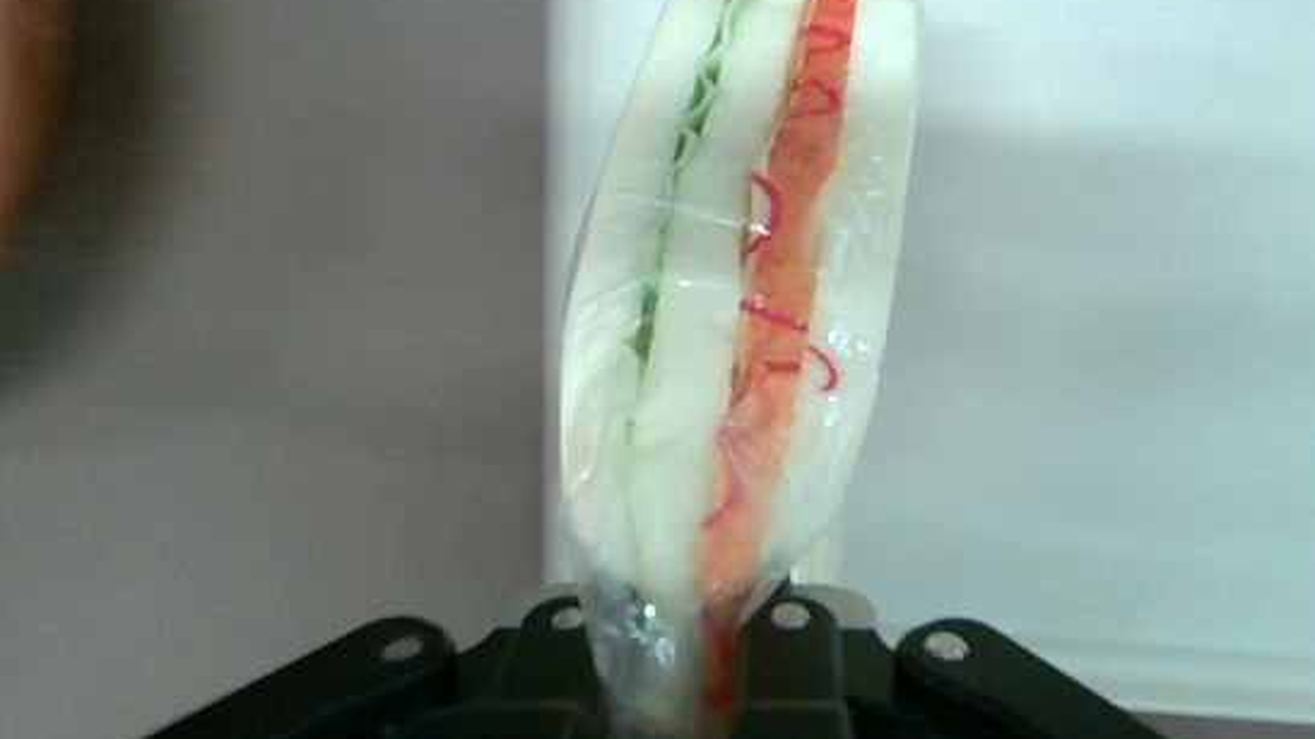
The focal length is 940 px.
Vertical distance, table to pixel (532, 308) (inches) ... 0.0
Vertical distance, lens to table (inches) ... 10.8
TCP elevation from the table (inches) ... 5.2
